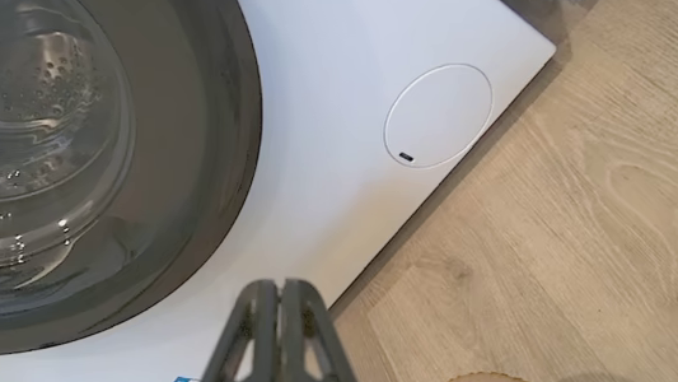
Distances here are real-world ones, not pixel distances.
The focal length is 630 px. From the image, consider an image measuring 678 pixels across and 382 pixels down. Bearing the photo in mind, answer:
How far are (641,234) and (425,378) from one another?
24.4 centimetres

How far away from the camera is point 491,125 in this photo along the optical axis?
68.3cm

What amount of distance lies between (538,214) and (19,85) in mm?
472

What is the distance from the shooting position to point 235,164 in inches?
20.67

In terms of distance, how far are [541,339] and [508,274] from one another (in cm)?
7.1

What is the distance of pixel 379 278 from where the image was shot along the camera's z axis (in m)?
0.736

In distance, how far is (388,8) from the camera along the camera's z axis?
53.0 cm

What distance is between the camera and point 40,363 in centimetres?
64.5

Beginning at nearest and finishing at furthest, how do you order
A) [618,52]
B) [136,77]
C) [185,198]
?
[136,77] → [185,198] → [618,52]

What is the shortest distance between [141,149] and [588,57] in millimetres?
429

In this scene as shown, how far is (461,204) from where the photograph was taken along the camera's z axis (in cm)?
68.0

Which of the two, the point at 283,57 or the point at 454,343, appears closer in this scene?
the point at 283,57

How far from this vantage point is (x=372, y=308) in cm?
72.7

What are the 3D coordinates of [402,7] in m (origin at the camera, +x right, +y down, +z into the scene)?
(0.052, -0.155, 0.534)

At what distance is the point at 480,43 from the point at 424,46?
0.184 feet

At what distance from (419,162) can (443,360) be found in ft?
0.651

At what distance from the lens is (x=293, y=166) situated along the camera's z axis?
59.1 centimetres

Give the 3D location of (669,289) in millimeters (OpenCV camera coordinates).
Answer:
(250, 75, 501)

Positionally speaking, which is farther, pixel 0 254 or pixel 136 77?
pixel 0 254

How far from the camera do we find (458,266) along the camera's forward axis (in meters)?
0.656

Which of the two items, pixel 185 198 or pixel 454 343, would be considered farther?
pixel 454 343

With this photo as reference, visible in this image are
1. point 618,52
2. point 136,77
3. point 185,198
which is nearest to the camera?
point 136,77

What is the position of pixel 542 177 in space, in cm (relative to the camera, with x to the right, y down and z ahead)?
(19.1, -1.3, 61.8)
